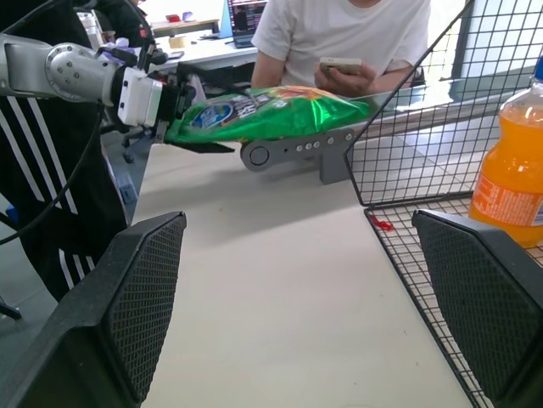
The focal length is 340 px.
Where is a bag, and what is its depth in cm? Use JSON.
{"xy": [282, 112], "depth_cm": 36.2}
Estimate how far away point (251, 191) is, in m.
0.422
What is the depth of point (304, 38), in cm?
85.4
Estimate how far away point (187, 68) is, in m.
0.341
